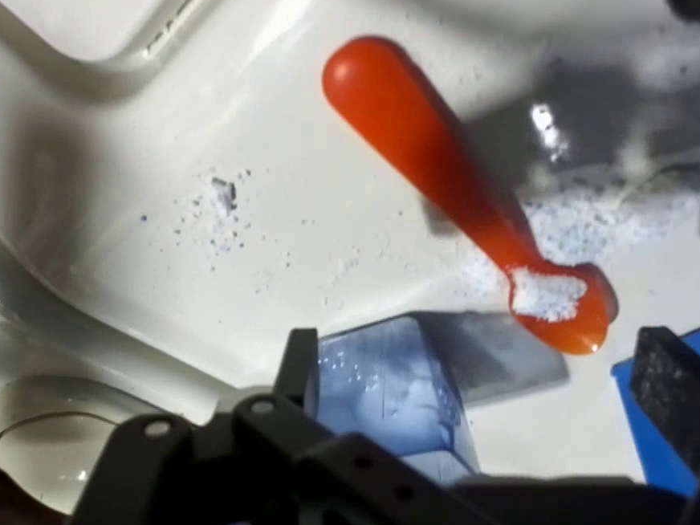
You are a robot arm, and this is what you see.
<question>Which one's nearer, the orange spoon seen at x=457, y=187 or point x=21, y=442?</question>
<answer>Looks like the orange spoon seen at x=457, y=187.</answer>
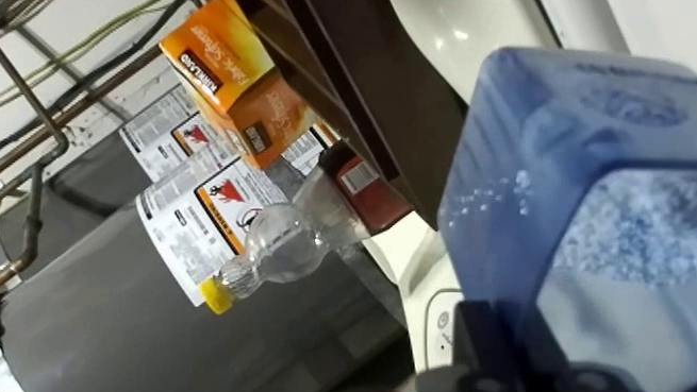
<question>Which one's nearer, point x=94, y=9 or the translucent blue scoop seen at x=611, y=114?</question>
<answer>Looks like the translucent blue scoop seen at x=611, y=114.</answer>
